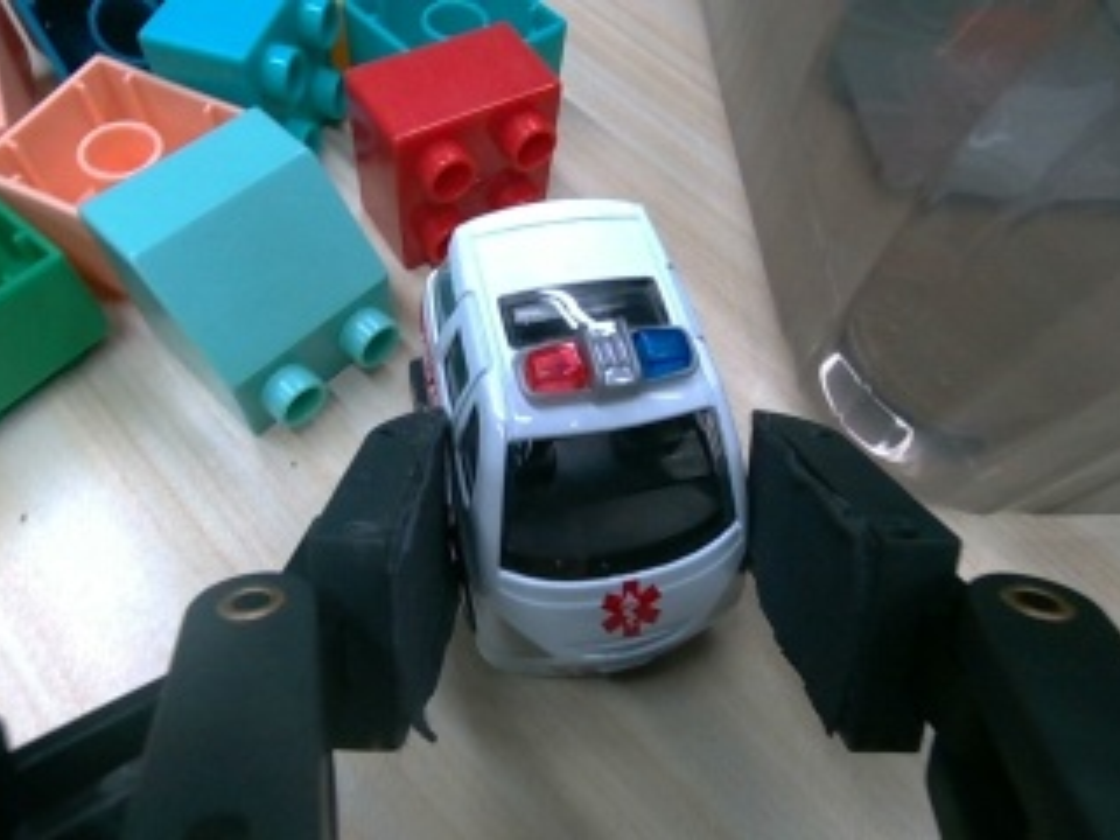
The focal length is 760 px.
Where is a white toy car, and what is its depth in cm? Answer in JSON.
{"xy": [568, 372], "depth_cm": 7.8}
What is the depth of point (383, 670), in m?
0.07
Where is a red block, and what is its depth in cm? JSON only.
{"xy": [456, 103], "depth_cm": 12.3}
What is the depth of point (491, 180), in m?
0.14
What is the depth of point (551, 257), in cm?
8.7
